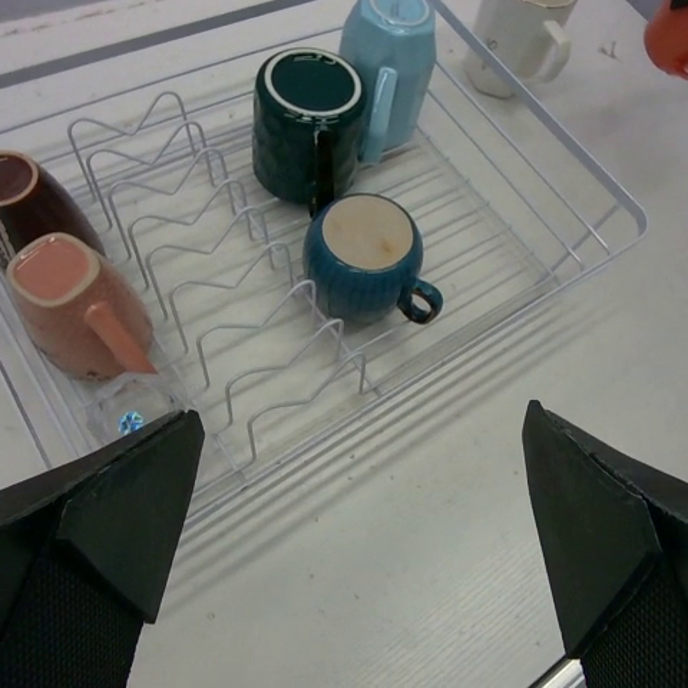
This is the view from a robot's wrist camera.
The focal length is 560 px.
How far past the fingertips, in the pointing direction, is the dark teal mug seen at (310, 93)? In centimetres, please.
32.1 centimetres
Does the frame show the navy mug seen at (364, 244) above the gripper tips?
Yes
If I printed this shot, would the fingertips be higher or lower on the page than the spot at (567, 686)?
Higher
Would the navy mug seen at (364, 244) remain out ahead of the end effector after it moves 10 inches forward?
No
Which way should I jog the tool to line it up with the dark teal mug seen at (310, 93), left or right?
Left
